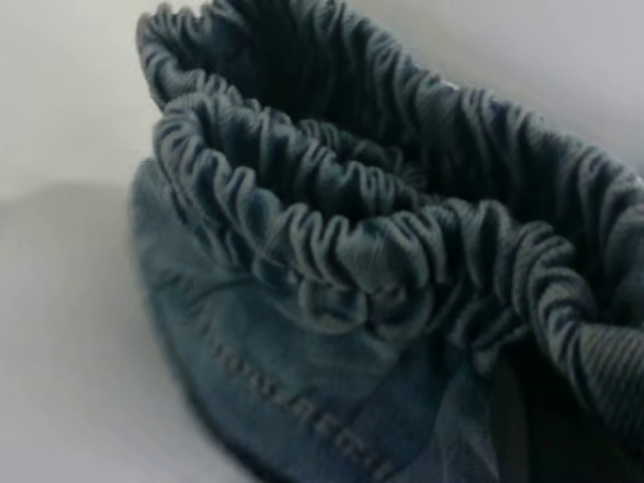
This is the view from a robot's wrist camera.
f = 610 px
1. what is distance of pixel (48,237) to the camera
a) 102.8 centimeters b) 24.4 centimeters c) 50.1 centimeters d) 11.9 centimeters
b
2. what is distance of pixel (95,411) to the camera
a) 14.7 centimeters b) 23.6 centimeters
b
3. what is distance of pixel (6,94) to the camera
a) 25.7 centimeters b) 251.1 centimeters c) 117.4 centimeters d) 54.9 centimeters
a
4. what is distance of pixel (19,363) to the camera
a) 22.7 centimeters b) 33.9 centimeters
a
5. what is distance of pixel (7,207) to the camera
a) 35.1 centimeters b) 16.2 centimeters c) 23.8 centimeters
c
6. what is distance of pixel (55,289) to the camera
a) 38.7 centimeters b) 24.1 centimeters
b
